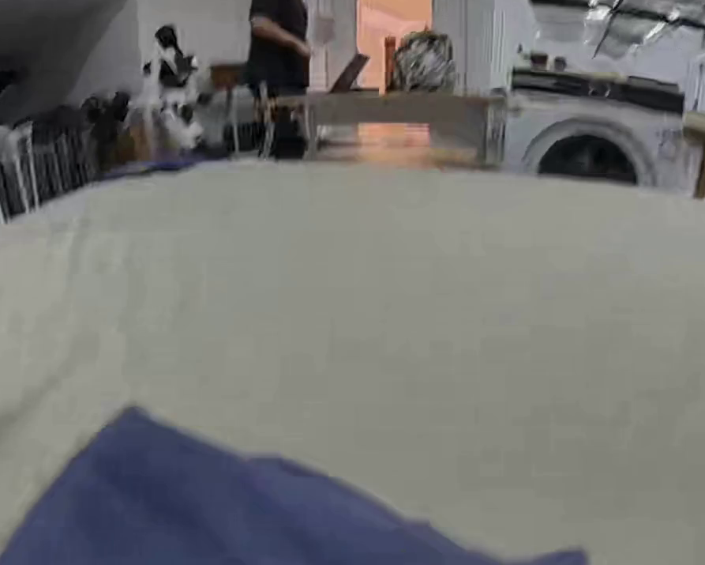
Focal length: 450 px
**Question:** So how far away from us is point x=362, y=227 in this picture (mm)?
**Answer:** 588 mm.

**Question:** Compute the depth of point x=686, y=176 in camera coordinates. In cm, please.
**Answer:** 122.9 cm.

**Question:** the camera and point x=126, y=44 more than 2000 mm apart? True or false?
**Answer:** True.

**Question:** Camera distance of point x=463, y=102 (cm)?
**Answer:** 152.8 cm.

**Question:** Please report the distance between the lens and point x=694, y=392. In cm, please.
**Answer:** 24.5 cm.

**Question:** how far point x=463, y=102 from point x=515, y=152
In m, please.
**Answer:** 0.269 m.

